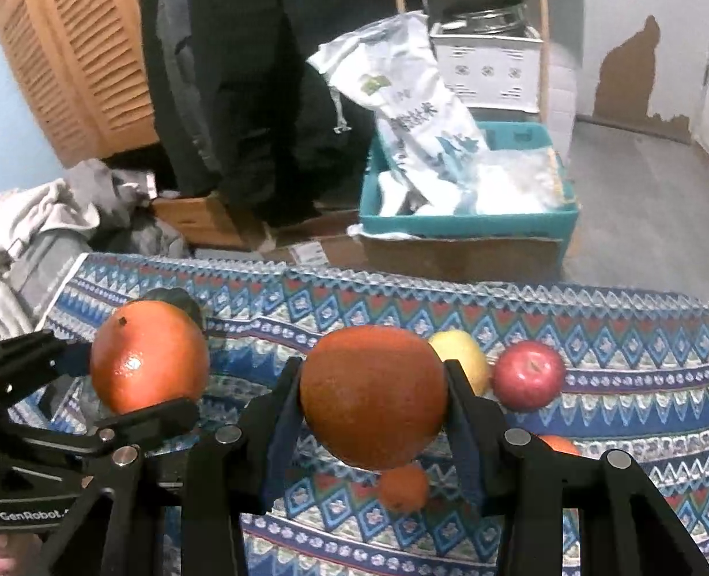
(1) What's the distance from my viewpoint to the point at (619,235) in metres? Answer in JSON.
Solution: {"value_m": 0.839}
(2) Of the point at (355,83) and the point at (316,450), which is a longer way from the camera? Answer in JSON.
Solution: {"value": "point at (355,83)"}
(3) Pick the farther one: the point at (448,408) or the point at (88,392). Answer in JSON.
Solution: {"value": "point at (88,392)"}
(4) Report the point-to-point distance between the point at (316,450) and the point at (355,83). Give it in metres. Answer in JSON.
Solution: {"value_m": 0.495}
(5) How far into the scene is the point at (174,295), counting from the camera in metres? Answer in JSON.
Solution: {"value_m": 0.456}
